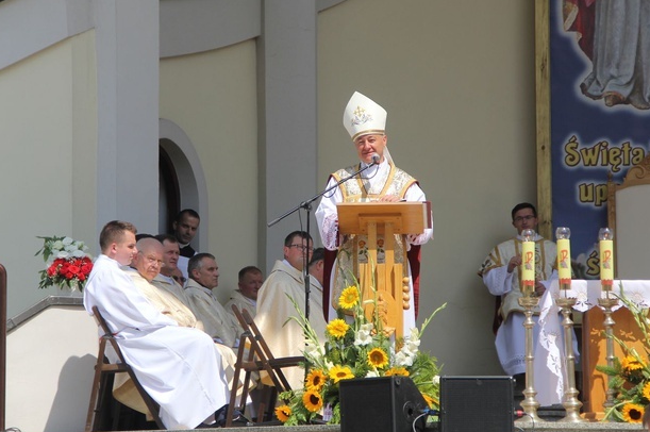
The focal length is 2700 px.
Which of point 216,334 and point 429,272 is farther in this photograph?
point 429,272

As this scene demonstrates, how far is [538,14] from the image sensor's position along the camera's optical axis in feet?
82.1

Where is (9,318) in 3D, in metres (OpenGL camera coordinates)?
(-2.07, -0.67, -17.69)

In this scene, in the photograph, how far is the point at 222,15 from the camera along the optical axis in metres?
23.0

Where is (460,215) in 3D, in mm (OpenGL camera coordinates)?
(1231, 5, -24568)

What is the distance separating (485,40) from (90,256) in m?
8.44

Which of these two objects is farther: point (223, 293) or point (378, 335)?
point (223, 293)

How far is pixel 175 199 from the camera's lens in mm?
22959

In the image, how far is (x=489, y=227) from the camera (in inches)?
969

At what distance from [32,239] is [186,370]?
3.21 m

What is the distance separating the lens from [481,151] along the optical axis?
2481cm

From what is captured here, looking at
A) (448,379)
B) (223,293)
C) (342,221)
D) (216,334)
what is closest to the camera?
(448,379)

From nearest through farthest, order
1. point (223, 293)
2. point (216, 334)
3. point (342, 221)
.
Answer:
point (342, 221) → point (216, 334) → point (223, 293)

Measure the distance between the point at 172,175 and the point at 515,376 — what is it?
133 inches

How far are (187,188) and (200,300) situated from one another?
3.70 meters

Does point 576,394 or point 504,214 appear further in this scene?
point 504,214

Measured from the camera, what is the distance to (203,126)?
898 inches

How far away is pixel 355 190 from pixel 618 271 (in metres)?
8.93

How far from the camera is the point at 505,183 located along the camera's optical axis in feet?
81.3

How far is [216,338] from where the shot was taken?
740 inches

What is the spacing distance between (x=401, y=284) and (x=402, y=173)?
107cm

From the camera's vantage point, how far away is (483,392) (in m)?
12.1

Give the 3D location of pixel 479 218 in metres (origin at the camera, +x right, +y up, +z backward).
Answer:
(1.41, -0.02, -24.61)
